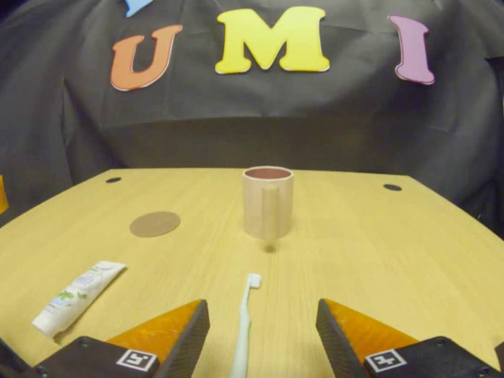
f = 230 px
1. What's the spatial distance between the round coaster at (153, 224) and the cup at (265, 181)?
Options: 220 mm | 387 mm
220 mm
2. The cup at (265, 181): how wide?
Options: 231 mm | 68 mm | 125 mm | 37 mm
68 mm
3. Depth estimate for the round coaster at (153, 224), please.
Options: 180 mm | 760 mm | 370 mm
370 mm
